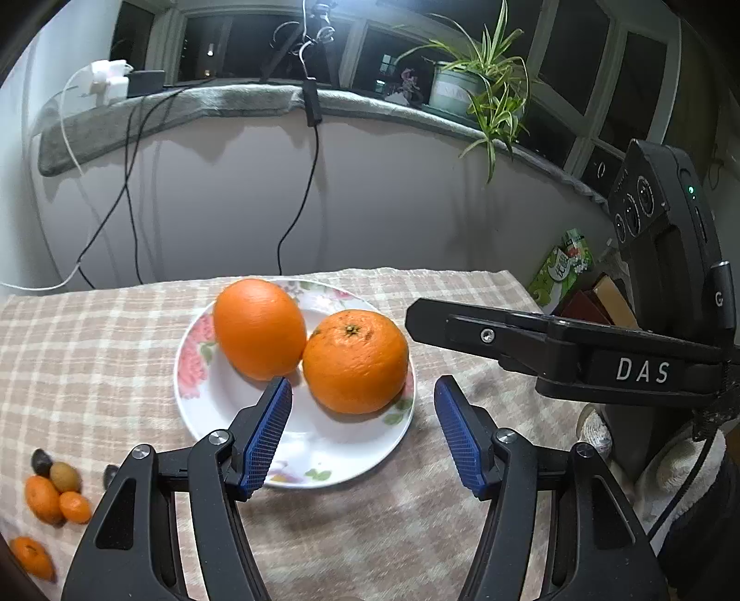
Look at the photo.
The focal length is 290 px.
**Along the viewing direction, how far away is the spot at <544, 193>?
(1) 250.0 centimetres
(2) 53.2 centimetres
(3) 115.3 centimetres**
(2)

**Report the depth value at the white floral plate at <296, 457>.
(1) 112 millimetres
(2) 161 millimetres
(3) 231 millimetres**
(2)

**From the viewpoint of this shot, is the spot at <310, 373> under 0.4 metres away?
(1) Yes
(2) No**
(1)

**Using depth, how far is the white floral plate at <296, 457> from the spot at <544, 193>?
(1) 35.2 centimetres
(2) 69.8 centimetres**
(2)

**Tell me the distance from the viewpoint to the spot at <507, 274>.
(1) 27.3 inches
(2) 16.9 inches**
(2)

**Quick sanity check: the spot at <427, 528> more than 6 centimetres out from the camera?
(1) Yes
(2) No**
(1)

